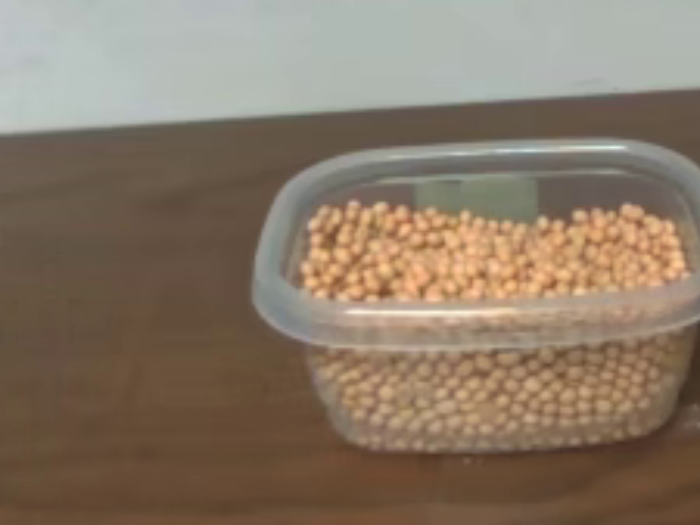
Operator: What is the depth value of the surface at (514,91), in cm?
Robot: Approx. 60.9 centimeters.
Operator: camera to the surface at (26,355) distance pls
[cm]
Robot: Approx. 43.8 centimeters.
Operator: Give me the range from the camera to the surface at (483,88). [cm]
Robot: Approx. 60.9 centimeters.
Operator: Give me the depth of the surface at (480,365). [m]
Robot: Approx. 0.316 meters.
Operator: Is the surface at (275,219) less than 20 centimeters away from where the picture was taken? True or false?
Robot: False.
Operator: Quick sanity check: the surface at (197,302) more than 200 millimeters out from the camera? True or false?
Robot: True.
